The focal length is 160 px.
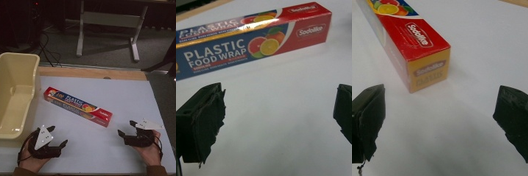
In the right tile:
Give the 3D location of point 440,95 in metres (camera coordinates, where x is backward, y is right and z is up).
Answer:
(-0.193, 0.000, -0.009)

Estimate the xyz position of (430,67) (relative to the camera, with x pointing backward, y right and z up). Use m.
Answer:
(-0.177, -0.011, 0.022)

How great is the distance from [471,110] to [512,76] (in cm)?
8.0

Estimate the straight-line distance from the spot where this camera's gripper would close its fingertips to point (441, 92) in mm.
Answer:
84

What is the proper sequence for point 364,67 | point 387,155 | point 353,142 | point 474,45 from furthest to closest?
1. point 474,45
2. point 364,67
3. point 387,155
4. point 353,142

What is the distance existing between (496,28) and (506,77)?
11.7 centimetres

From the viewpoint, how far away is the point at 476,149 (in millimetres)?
157

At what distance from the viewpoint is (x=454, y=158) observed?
15.1 cm

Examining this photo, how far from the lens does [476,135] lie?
0.17 metres

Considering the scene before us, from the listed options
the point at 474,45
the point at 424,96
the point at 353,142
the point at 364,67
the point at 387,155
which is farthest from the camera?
the point at 474,45

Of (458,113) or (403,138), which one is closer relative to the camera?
(403,138)

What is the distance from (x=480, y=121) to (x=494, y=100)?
0.04 metres

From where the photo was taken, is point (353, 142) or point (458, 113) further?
point (458, 113)

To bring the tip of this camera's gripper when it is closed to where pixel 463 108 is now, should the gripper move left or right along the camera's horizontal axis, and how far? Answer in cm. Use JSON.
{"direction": "right", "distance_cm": 2.8}

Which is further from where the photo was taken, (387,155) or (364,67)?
(364,67)

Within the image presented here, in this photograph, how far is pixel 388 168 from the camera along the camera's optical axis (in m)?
0.14

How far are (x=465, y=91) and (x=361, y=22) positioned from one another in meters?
0.24

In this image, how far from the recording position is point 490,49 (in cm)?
25.2

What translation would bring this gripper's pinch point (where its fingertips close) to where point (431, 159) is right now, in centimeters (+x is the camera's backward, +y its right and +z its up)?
(-3.6, -0.6, -6.0)

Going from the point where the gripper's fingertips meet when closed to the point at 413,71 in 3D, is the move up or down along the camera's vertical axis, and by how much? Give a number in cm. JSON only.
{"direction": "up", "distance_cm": 2.4}

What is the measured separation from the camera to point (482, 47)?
0.834 feet

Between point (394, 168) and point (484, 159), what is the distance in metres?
0.08

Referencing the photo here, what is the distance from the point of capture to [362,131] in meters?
0.07

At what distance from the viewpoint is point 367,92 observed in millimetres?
81

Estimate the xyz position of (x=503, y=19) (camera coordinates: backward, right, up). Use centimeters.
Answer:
(-31.1, 11.8, 12.9)

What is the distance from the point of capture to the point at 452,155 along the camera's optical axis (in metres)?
0.15
